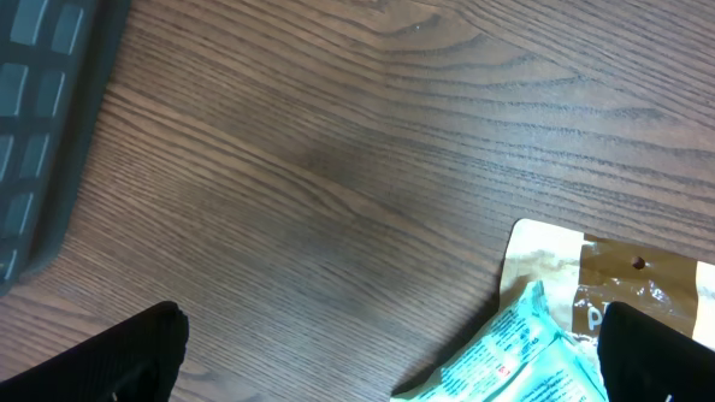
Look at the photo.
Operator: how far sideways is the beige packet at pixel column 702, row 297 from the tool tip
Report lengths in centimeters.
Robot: right: 19.5 centimeters
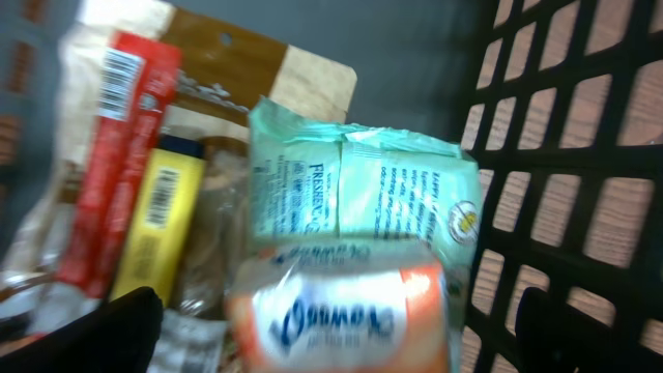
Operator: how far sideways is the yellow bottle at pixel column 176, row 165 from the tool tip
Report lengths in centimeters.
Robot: left: 7.6 centimeters
